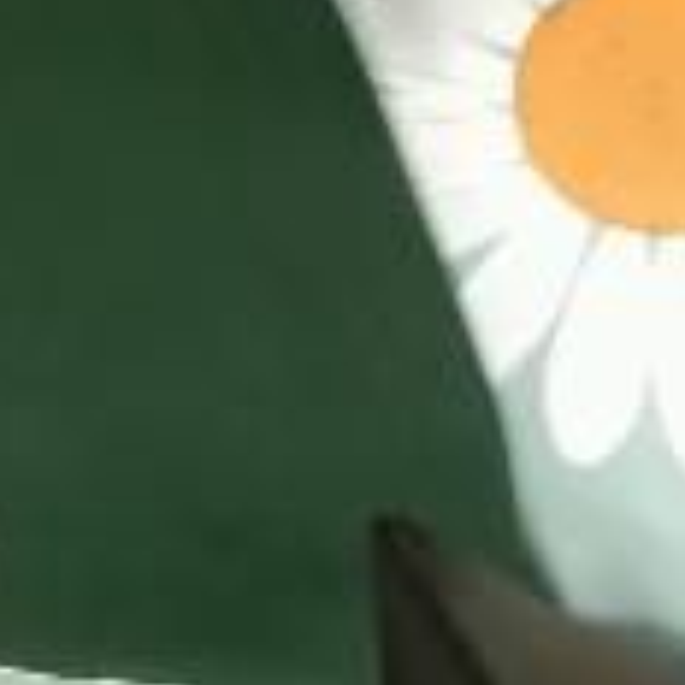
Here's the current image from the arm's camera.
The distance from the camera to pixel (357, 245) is 0.22 m.
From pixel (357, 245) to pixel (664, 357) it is 0.05 m.
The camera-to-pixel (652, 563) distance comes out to 0.23 m.
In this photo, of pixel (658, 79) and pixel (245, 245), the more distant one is pixel (245, 245).
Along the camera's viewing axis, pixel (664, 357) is 0.21 m out.
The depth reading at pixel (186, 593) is 0.29 m.
